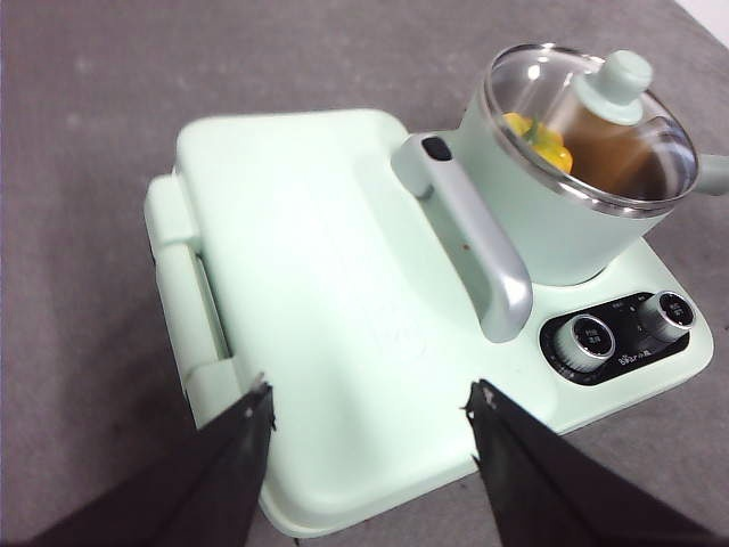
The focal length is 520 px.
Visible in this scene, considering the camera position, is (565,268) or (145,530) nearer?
(145,530)

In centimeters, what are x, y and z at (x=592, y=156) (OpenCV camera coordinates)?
(16.1, -8.6, 38.0)

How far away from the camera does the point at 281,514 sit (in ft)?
0.770

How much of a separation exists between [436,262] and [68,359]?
0.233 meters

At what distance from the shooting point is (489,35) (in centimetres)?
68.6

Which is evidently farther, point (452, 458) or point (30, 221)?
point (30, 221)

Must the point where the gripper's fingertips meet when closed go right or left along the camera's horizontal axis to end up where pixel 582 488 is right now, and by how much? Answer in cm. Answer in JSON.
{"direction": "right", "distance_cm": 3.0}

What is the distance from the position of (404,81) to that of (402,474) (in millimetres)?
459

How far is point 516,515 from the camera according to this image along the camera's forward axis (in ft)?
0.306

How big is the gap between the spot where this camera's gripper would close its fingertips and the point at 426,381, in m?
0.151

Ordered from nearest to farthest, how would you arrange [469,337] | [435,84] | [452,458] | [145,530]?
[145,530] → [452,458] → [469,337] → [435,84]

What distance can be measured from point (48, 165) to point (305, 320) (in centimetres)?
26.6

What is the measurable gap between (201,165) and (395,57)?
364 millimetres

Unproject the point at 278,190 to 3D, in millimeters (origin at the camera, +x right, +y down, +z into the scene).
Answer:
(-58, -51, 319)

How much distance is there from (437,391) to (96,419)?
0.200 metres

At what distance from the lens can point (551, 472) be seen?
80 mm

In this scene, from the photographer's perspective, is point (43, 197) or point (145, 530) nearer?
point (145, 530)

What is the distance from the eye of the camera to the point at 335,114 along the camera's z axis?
1.233ft

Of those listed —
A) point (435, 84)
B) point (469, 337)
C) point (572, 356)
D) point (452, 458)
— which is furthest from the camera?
point (435, 84)

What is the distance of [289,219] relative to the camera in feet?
1.013

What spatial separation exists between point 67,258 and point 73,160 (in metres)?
0.094

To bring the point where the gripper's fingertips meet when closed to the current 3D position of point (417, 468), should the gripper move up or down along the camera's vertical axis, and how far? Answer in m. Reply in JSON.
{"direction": "down", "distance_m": 0.063}

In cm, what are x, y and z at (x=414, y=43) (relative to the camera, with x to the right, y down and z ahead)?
(4.9, -27.9, 62.9)

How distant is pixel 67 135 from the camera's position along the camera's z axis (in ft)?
1.362

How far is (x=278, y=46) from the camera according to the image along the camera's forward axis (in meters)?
0.555

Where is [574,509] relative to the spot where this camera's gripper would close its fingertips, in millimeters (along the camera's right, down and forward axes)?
(27, 3, -52)

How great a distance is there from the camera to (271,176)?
32.4 cm
